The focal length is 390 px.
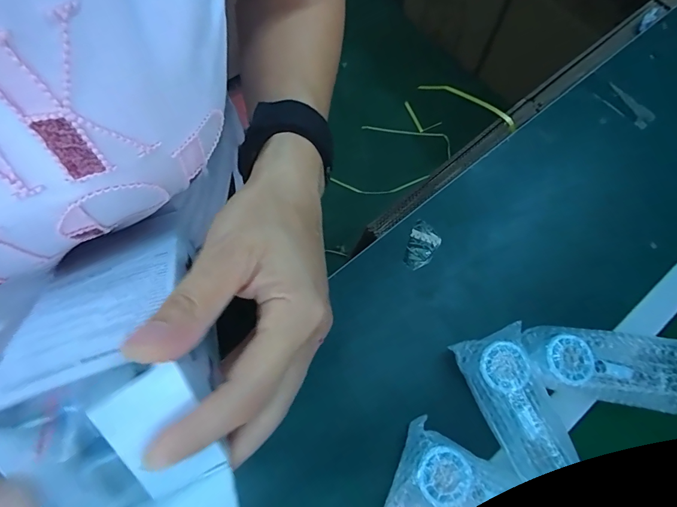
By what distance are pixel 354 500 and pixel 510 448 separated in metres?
0.179

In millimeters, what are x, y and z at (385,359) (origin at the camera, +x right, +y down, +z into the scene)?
(63, 142, 518)

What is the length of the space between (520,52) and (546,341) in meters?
1.211

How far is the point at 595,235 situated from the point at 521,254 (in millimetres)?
127

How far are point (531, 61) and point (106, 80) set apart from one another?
4.799 feet

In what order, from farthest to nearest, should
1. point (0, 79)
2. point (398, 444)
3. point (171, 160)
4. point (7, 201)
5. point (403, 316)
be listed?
point (403, 316), point (398, 444), point (171, 160), point (7, 201), point (0, 79)

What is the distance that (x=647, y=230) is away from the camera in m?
0.633

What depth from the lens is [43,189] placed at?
0.478 ft

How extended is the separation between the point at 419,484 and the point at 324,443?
4.75 inches

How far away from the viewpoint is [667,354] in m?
0.449

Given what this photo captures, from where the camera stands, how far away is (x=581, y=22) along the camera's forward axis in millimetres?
1057

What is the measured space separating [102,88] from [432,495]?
43.7cm

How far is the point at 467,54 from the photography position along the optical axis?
1.508 m

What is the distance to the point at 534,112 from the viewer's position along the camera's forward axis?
2.182 feet

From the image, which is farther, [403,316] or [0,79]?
[403,316]

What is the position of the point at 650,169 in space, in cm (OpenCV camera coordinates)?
(51.2, -13.8, 63.9)

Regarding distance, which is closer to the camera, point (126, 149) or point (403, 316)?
point (126, 149)

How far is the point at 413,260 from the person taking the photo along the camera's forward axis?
1.808 feet

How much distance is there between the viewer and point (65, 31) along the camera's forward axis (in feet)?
0.376

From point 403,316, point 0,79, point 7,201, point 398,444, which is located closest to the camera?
point 0,79

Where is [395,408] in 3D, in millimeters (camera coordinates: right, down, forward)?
(71, 194, 486)

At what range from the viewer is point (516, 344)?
455mm

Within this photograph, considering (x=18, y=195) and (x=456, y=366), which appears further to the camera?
(x=456, y=366)
